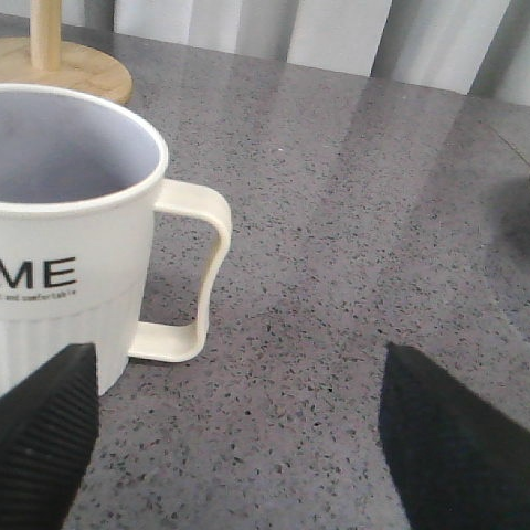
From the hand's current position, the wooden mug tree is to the left.
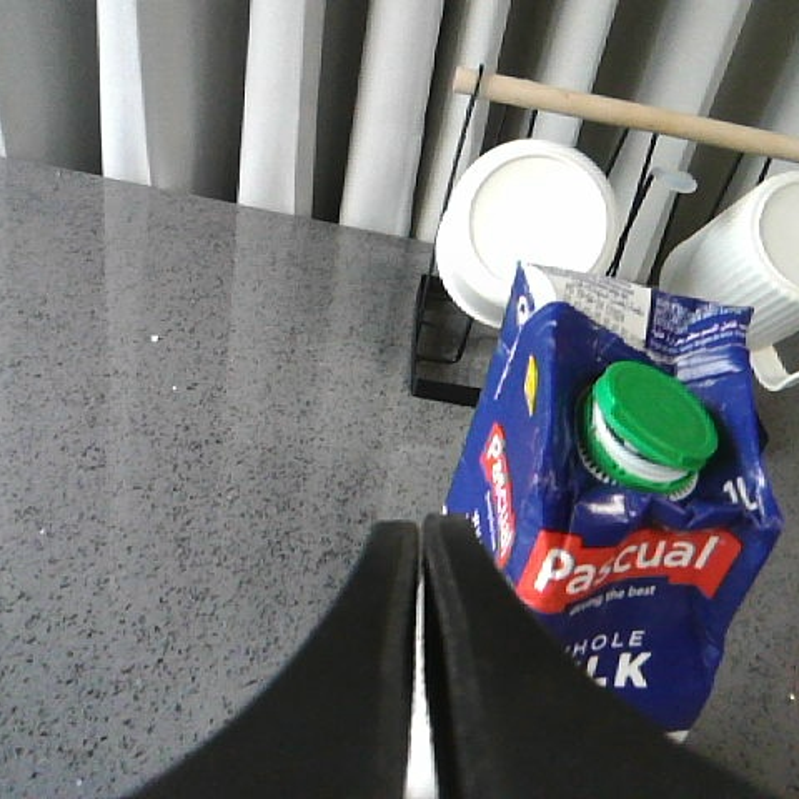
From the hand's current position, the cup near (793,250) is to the right.
